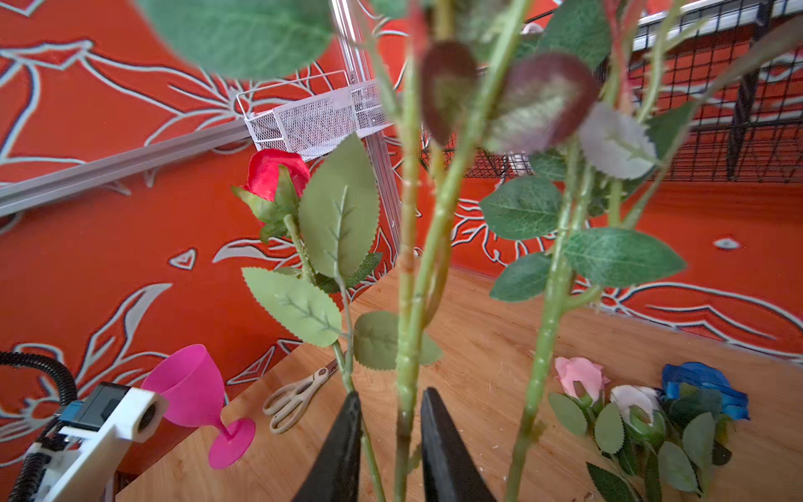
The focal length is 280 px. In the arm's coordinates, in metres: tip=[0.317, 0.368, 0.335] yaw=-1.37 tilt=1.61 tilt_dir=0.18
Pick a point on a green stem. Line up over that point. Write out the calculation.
Green stem: at (406, 304)
Going straight down, the gripper lands at: (393, 414)
Offset right in the picture ≈ 0.014 m
Offset up in the picture ≈ 0.003 m
Picture right, in the arm's axes = (cos(yaw), sin(yaw)) = (cos(-1.37), sin(-1.37)) = (0.199, -0.980)
Picture up, in the arm's axes = (-sin(yaw), cos(yaw)) = (0.980, 0.199)
Move = offset right × picture right + offset up × picture up = 0.014 × (0.199, -0.980) + 0.003 × (0.980, 0.199) = (0.006, -0.013) m
New position = tip + move = (0.317, 0.368) + (0.006, -0.013) = (0.323, 0.355) m
Length of the move = √(0.006² + (-0.013)²) = 0.014 m
Lined up before moving (within 0.02 m)? 0.014 < 0.02, so yes
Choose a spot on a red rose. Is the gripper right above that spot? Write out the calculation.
Red rose: at (276, 172)
Going straight down, the gripper lands at: (393, 414)
Offset right in the picture ≈ -0.069 m
Offset up in the picture ≈ 0.149 m
Picture right, in the arm's axes = (cos(yaw), sin(yaw)) = (cos(-1.37), sin(-1.37)) = (0.199, -0.980)
Picture up, in the arm's axes = (-sin(yaw), cos(yaw)) = (0.980, 0.199)
Move = offset right × picture right + offset up × picture up = -0.069 × (0.199, -0.980) + 0.149 × (0.980, 0.199) = (0.132, 0.097) m
New position = tip + move = (0.317, 0.368) + (0.132, 0.097) = (0.449, 0.465) m
Length of the move = √(0.132² + 0.097²) = 0.164 m
Lined up (within 0.02 m)? 0.164 ≥ 0.02, so no
